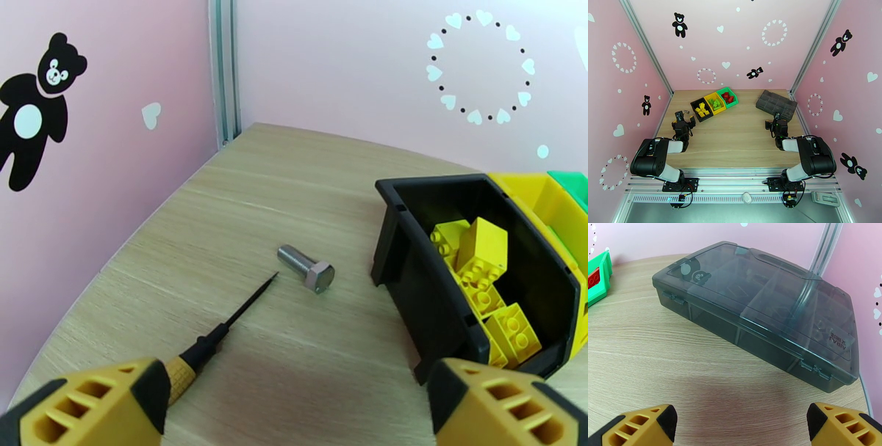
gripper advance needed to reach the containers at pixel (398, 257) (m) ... 0.120
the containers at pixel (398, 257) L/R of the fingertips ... right
